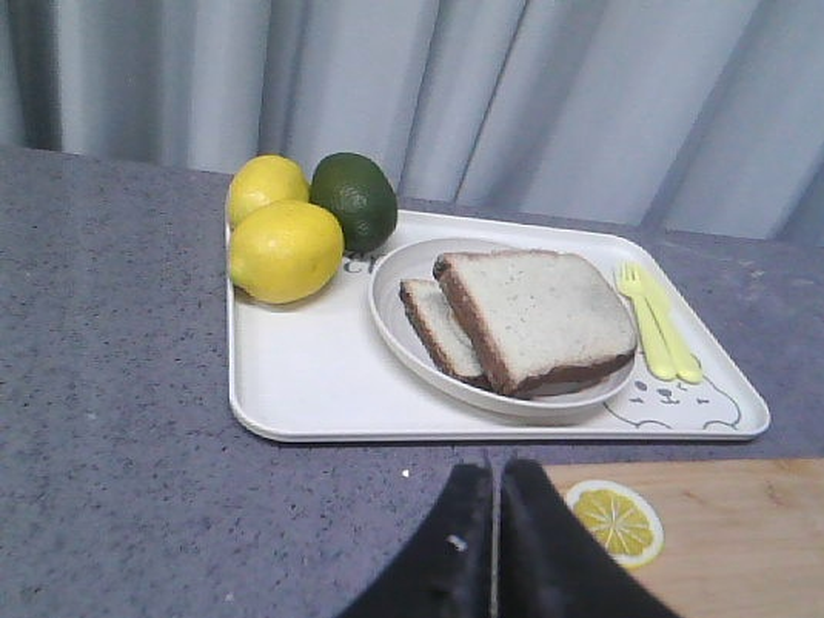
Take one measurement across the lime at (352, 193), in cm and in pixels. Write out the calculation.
Actual size ≈ 7.6 cm
Edge pixels: (325, 157), (386, 238)
Apparent size = √((386 - 325)² + (238 - 157)²) = 101 px
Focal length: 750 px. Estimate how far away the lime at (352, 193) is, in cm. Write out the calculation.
Depth = focal length × actual size / apparent size = 750 × 7.6 / 101 = 56.4 cm
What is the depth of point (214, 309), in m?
0.498
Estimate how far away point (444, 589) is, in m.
0.081
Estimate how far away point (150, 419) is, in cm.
41.1
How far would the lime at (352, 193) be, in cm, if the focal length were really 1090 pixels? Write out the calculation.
Depth = focal length × actual size / apparent size = 1090 × 7.6 / 101 = 82.0 cm
